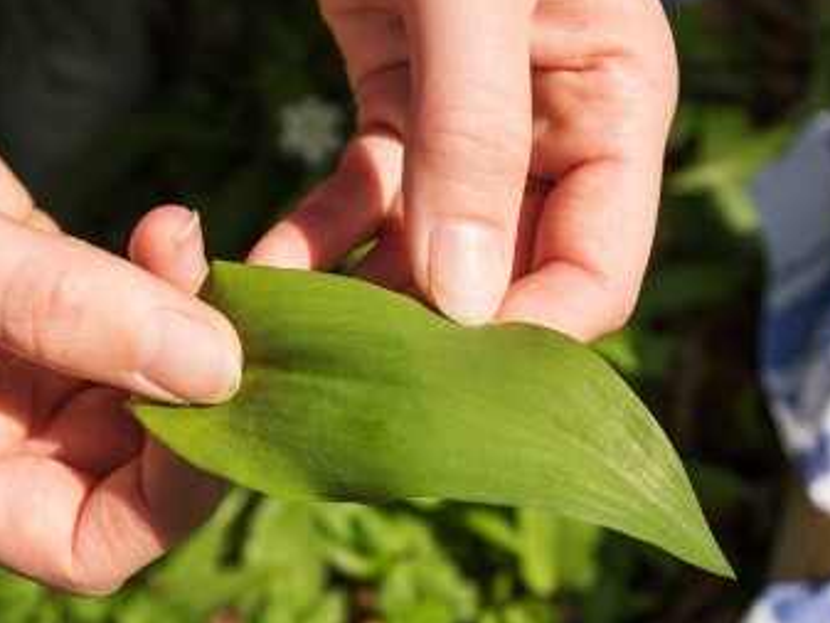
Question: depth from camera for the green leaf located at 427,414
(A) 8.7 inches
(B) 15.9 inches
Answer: B

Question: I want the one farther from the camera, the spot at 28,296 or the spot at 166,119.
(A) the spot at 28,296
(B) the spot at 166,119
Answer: B

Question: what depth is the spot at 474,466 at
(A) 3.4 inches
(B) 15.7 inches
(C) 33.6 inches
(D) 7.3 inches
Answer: B

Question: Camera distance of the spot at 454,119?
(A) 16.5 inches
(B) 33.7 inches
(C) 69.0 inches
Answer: A

